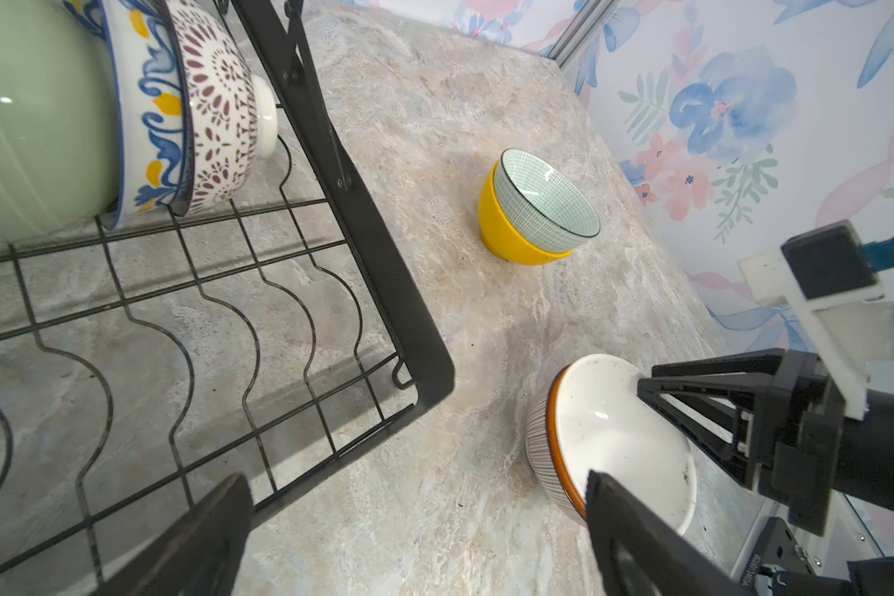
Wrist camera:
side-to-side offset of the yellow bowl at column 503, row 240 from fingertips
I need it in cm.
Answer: right: 7.4 cm
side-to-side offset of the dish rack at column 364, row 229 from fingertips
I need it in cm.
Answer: left: 3.9 cm
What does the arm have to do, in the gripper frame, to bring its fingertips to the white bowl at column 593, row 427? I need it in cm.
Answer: right: 13.4 cm, then down: 12.4 cm, then forward: 13.4 cm
